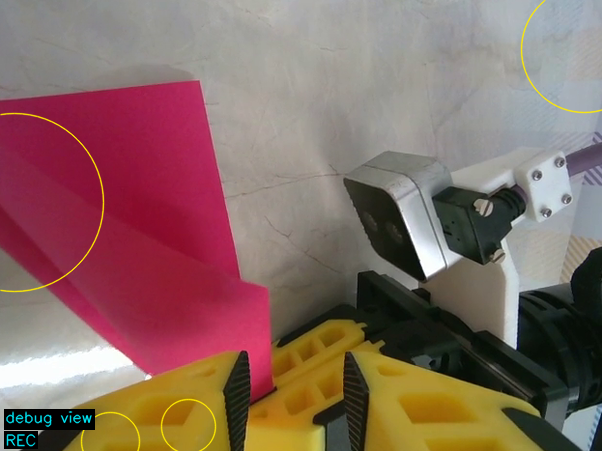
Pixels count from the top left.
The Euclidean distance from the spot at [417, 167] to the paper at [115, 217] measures 9.8 centimetres.
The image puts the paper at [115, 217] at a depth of 11.0 centimetres.
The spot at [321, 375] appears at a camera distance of 14.1 centimetres.
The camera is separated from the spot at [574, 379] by 15.5 centimetres.
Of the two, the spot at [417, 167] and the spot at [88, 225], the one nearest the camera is the spot at [88, 225].
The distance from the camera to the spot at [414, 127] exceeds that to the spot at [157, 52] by 10.7 centimetres.
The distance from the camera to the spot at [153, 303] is 11.9 centimetres.
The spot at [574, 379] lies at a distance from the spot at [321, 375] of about 10.5 centimetres.
